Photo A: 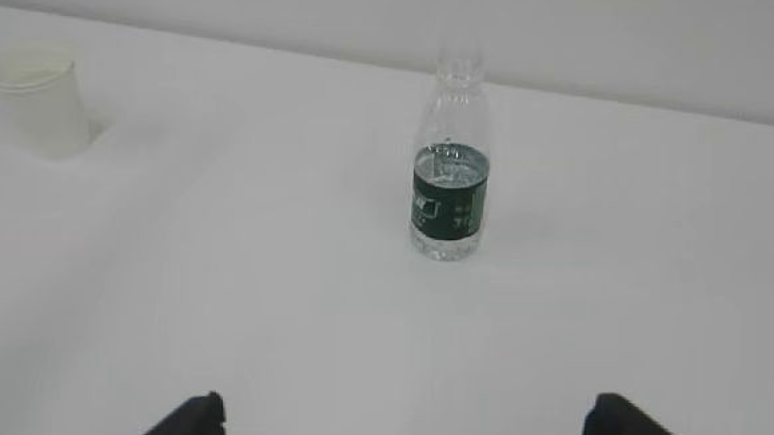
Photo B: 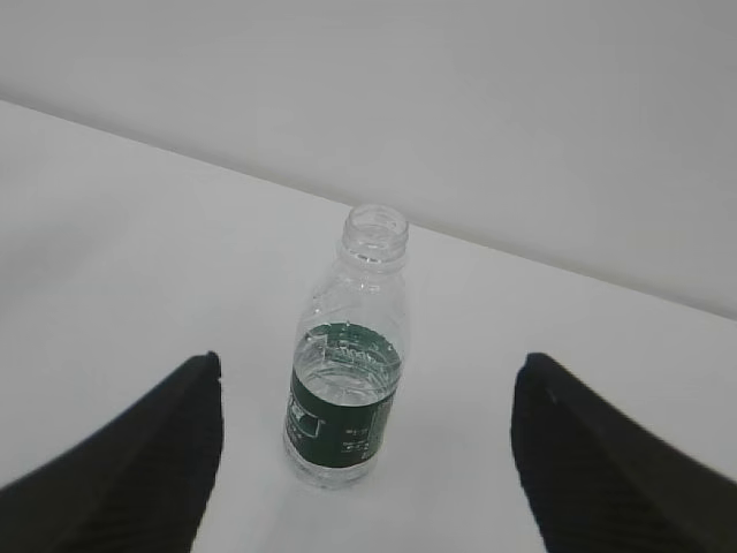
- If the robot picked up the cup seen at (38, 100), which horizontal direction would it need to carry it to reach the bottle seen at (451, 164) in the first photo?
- right
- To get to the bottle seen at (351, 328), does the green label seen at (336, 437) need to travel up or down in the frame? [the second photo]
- up
